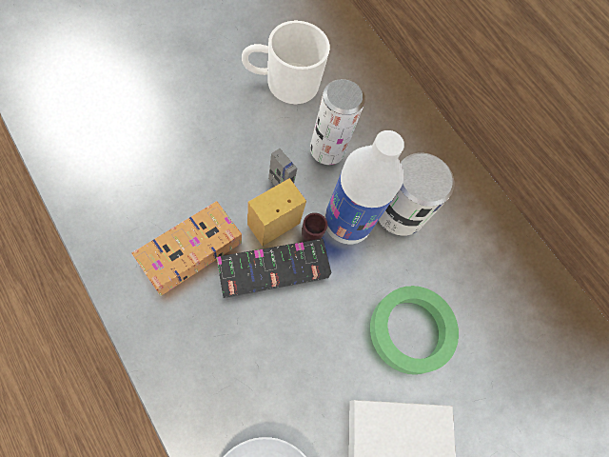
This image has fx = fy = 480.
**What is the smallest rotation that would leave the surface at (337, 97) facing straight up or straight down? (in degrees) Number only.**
0

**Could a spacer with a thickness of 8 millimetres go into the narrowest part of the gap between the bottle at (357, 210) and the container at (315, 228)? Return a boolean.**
False

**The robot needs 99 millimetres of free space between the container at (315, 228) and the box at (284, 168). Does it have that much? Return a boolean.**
False

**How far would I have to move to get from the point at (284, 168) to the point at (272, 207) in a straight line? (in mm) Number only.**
59

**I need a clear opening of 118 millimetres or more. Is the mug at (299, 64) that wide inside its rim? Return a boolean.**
False

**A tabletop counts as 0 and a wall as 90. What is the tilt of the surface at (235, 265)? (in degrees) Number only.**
0

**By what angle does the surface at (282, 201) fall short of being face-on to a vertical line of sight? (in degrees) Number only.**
1

